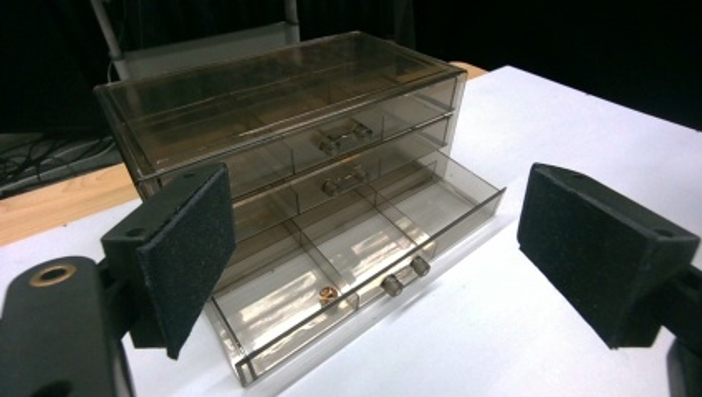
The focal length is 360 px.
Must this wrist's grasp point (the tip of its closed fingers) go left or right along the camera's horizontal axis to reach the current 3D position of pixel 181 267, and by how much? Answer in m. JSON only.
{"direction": "left", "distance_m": 0.044}

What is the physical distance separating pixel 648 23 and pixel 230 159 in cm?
81.7

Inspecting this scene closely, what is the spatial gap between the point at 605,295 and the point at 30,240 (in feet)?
1.199

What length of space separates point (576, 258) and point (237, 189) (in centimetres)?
17.0

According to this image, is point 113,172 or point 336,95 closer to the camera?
point 336,95

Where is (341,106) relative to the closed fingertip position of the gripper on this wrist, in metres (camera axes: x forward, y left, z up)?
(0.111, 0.016, 0.059)

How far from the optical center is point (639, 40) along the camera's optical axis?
668 mm

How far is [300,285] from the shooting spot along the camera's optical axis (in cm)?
24.6

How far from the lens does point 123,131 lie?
0.640 feet

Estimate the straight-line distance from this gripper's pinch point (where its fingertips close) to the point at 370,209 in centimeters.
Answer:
18.5

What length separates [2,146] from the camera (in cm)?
157.7

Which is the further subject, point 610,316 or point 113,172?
point 113,172

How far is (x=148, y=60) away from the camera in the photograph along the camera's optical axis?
4.730 ft

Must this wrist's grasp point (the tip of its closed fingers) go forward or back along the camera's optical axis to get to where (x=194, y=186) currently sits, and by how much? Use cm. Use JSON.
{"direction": "back", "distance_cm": 2.8}

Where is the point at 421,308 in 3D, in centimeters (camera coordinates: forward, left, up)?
(23.5, -4.6, -7.2)

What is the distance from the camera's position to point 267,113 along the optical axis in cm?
30.8

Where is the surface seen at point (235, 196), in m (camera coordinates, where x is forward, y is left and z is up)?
(0.206, 0.066, 0.002)

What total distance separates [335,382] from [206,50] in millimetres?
1681

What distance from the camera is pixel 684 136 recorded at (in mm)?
406

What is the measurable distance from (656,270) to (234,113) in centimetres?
28.8

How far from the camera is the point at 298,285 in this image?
24.6 cm

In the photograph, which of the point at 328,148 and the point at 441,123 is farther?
the point at 441,123

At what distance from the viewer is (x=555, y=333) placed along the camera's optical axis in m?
0.221

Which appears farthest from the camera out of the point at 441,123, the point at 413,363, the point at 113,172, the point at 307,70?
the point at 113,172

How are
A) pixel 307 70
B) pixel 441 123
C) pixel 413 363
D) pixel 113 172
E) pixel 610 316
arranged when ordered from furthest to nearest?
pixel 113 172, pixel 307 70, pixel 441 123, pixel 413 363, pixel 610 316

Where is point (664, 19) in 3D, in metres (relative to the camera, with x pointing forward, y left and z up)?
(0.629, -0.551, 0.317)

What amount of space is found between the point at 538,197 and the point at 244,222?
0.563ft
